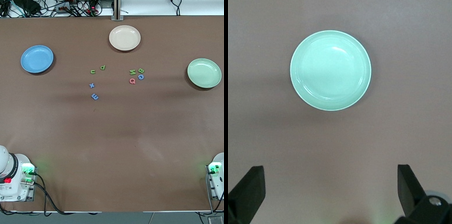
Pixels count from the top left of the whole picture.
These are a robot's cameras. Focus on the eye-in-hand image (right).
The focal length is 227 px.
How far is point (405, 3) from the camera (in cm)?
53.9
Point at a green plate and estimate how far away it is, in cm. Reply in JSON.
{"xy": [331, 70], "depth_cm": 57.1}
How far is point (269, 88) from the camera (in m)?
0.587
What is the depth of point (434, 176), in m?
0.626
